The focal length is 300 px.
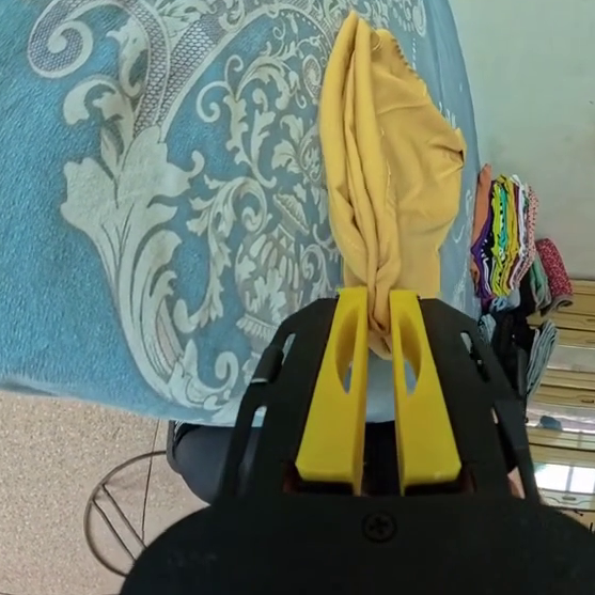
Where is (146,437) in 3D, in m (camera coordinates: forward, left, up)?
(0.951, 0.557, -0.475)

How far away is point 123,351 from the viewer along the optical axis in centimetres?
18.0

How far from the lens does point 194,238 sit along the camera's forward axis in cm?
22.4

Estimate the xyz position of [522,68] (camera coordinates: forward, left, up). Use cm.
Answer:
(78.4, -86.1, 98.9)

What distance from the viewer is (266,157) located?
10.70 inches

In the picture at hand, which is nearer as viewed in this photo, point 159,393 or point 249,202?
point 159,393

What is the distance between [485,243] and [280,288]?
1343 millimetres

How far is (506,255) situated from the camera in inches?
46.02

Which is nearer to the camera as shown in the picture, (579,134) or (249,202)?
(249,202)

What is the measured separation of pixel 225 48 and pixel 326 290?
0.28m

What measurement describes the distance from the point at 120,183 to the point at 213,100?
0.10 metres

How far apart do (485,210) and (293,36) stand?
1409 mm

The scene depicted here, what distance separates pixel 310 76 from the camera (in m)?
0.30

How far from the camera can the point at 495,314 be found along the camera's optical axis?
1.72 m

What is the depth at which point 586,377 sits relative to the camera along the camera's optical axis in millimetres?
1633

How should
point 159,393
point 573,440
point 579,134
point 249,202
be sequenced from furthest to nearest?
point 573,440
point 579,134
point 249,202
point 159,393

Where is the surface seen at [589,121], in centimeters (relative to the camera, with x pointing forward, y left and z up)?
(78.8, -128.2, 86.4)

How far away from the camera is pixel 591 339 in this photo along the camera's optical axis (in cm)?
166.8

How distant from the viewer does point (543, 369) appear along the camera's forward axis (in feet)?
4.32

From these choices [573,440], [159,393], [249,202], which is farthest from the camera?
[573,440]

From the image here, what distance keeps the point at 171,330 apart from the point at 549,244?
240.7 centimetres

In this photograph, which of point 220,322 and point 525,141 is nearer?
point 220,322

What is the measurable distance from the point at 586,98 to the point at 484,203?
0.76m
